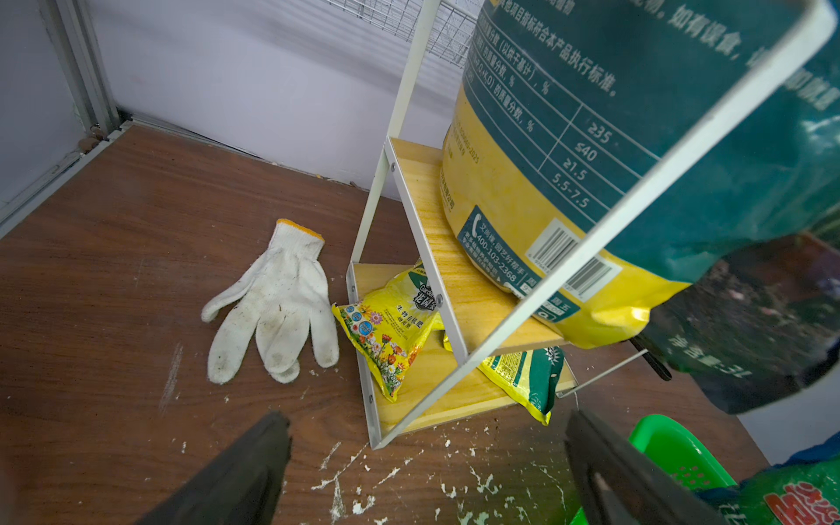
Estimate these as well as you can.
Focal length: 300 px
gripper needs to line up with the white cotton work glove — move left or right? Left.
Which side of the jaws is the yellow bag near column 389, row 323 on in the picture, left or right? Left.
